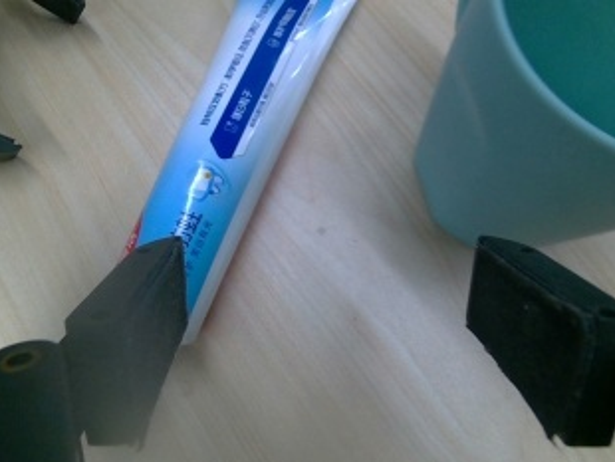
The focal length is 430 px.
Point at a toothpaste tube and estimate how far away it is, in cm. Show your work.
Position in the image: (278, 36)
Edges: (181, 130), (269, 171)
Size in the image = √((269 − 181)² + (171 − 130)²) = 97 px
Physical size ≈ 3.9 cm
Depth = focal length × physical size ÷ size in the image = 430 × 3.9 ÷ 97 = 17.3 cm
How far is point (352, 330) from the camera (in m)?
0.175
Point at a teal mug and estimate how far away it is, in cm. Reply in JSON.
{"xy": [562, 153], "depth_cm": 9.6}
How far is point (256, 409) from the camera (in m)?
0.170
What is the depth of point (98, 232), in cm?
19.0
